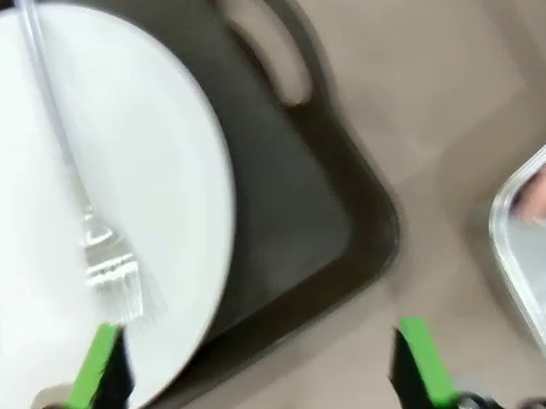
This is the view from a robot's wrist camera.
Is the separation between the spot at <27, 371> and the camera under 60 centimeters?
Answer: Yes
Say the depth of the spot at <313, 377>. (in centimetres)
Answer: 26.4
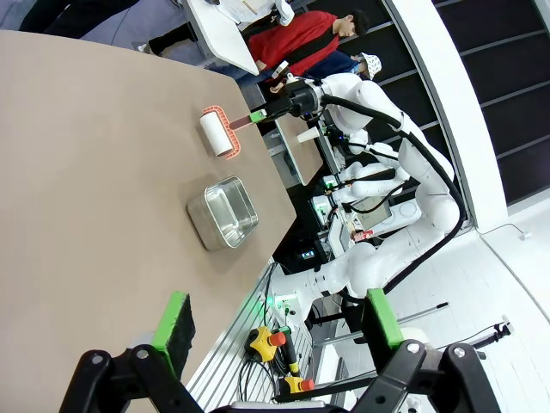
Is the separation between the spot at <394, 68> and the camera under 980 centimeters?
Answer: Yes
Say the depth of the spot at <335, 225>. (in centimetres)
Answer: 244.4
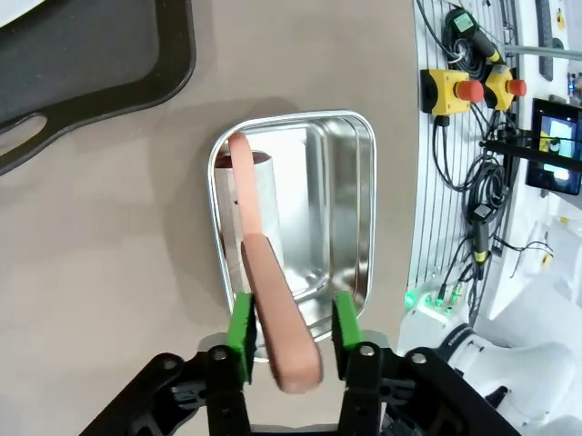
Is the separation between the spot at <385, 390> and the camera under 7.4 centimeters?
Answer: No
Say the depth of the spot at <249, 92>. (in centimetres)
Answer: 23.5
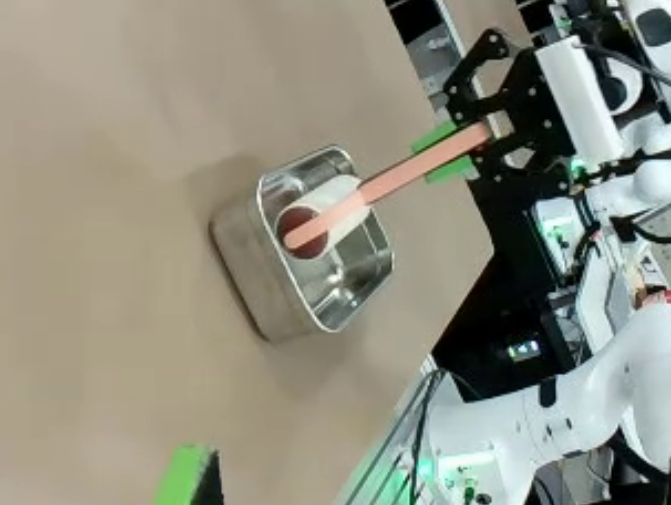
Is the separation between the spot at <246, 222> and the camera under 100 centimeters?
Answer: Yes
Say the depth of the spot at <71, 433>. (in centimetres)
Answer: 41.8
